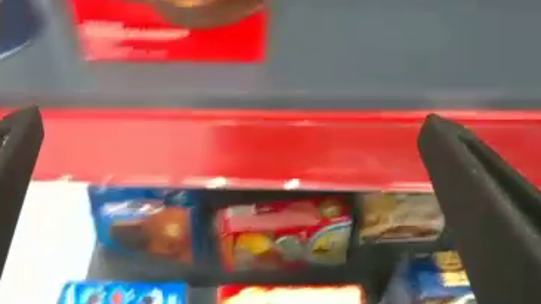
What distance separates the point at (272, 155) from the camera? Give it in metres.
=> 0.194 m.
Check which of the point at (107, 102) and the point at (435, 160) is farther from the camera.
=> The point at (107, 102).
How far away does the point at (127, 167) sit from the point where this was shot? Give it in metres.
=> 0.196 m.
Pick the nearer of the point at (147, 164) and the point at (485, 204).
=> The point at (485, 204).
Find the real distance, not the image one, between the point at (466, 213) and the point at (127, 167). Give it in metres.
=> 0.133 m.
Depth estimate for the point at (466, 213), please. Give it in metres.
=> 0.110 m.
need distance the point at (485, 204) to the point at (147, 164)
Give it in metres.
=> 0.131 m.
